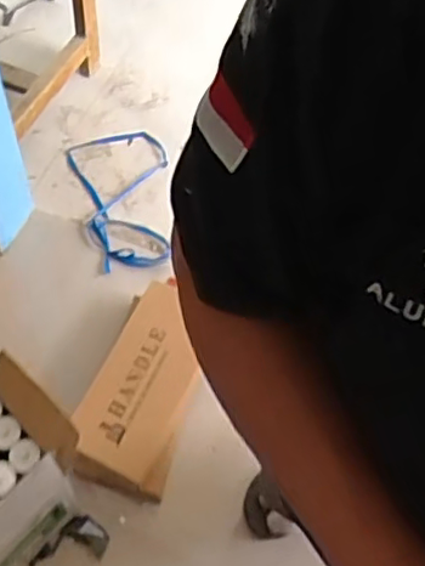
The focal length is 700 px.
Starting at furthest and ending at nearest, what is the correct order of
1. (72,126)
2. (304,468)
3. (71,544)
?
(72,126) > (71,544) > (304,468)

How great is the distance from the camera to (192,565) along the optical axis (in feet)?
4.348

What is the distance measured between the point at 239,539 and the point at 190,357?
33.2cm

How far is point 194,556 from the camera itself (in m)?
1.328

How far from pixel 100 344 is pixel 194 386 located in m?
0.284

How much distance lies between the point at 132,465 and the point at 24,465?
0.753 ft

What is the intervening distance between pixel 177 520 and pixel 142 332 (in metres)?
0.343

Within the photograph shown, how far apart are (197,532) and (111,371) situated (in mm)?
326

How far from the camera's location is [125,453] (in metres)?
1.277

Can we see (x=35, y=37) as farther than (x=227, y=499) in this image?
Yes

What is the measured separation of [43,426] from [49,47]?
1.289m

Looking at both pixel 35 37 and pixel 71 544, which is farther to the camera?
pixel 35 37

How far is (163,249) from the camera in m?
1.589

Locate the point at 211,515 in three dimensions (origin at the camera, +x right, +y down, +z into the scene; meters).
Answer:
(-0.007, 0.421, 1.353)

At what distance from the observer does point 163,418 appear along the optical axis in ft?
4.368

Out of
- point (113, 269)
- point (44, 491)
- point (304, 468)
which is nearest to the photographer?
point (304, 468)

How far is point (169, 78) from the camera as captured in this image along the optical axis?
1.914 m

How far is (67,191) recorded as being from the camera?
166.1 centimetres

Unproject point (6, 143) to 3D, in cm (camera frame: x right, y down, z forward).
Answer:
(-49.3, -33.1, 161.3)

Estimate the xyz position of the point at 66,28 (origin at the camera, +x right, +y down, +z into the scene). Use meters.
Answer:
(-0.433, -0.755, 1.988)

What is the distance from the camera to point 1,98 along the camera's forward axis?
5.241 feet

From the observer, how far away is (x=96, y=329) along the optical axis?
1542 mm

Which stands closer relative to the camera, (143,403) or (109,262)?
(143,403)
